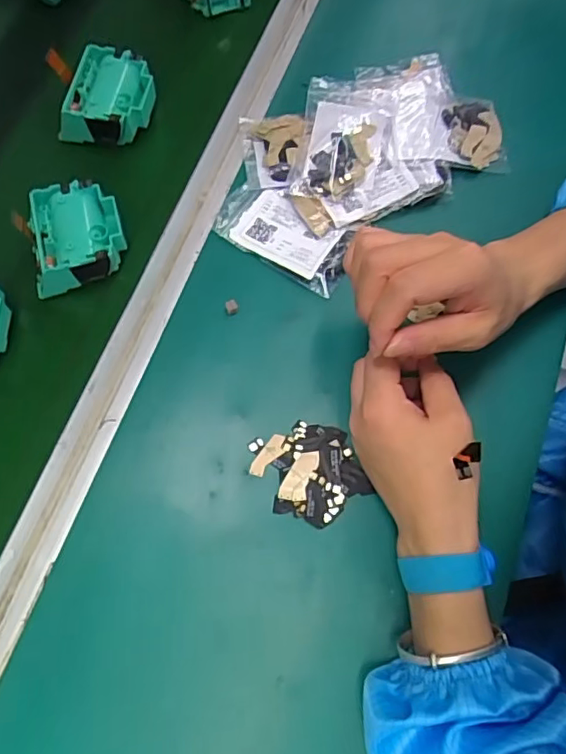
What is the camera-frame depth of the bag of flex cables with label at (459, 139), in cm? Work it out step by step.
Edges: (400, 154), (504, 154)
True span across the view ≈ 9.1 cm
Span in pixels = 504 − 400 = 104 px
Focal length ≈ 560 px
Depth = focal length × true span / span in pixels = 560 × 9.1 / 104 = 49.0 cm
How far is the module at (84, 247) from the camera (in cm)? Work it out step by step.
Edges: (75, 180), (74, 289)
True span across the view ≈ 8.9 cm
Span in pixels = √((75 − 74)² + (289 − 180)²) = 109 px
Depth = focal length × true span / span in pixels = 560 × 8.9 / 109 = 45.7 cm
